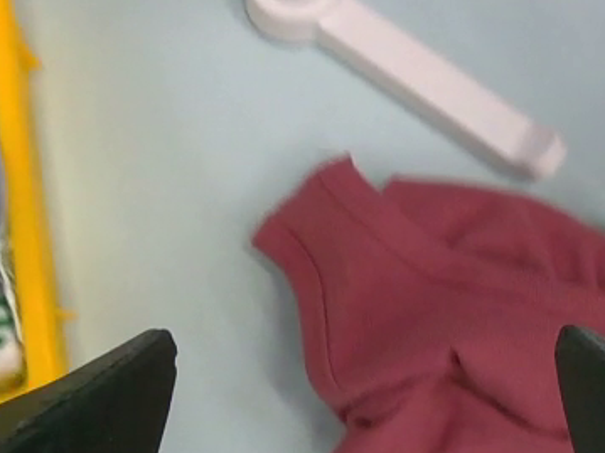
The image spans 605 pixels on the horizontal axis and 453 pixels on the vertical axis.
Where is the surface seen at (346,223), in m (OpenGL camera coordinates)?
(0.023, 0.001, -0.340)

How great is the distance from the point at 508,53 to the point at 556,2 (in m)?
0.049

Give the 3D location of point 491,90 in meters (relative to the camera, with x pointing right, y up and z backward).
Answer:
(0.116, 0.083, -0.398)

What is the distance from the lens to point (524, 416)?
0.282 metres

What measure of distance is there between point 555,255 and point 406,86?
0.130 m

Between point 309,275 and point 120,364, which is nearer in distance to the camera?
point 120,364

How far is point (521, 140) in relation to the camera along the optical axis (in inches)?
14.59

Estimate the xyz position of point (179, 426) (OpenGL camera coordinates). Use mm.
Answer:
(-66, -109, -360)

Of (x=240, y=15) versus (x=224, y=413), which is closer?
(x=224, y=413)

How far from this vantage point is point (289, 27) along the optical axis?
0.395m

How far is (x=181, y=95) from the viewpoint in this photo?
15.94 inches

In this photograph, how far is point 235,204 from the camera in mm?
388

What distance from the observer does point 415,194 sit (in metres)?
0.351

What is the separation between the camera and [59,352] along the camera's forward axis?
0.337 m

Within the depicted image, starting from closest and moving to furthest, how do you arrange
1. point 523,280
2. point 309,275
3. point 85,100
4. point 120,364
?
point 120,364
point 523,280
point 309,275
point 85,100

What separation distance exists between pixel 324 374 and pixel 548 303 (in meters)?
0.111

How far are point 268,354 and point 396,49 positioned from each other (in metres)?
0.190

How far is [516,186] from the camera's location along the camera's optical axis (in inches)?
15.04

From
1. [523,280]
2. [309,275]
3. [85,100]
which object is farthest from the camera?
[85,100]

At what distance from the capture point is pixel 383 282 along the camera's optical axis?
12.62 inches

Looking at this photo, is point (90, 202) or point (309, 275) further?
point (90, 202)

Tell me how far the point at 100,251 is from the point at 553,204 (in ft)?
0.866

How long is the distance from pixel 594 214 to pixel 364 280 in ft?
0.515
